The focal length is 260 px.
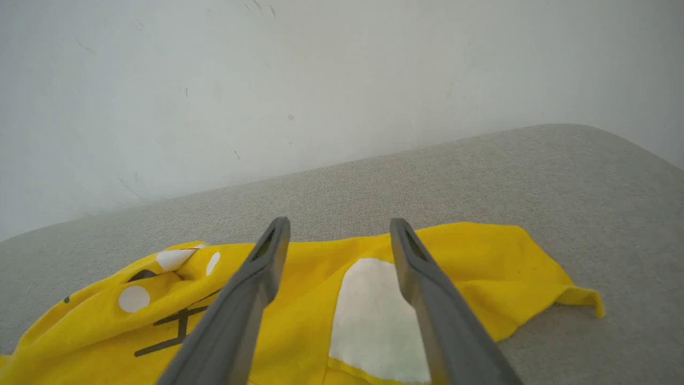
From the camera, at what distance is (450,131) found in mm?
468

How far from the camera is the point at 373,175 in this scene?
0.32 metres

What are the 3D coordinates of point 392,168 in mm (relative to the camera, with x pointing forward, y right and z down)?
(329, 66, -29)

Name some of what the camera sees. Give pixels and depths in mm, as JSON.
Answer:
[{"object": "garment", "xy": [481, 267], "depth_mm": 171}]

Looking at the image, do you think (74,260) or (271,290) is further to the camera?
(74,260)

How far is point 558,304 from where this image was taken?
0.523 ft

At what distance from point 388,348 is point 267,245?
9.7 cm

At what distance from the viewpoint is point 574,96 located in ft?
1.39

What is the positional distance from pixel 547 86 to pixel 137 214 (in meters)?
0.67

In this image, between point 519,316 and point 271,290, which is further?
point 519,316

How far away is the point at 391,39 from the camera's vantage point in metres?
0.38

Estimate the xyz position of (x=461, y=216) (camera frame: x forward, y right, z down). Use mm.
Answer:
(235, 109, 22)

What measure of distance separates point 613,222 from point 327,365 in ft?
0.79

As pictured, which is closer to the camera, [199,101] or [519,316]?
[519,316]

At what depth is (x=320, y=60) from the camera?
0.40m

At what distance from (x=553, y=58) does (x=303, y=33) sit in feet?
1.25

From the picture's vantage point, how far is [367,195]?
0.29m

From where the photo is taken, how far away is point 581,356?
13.6cm
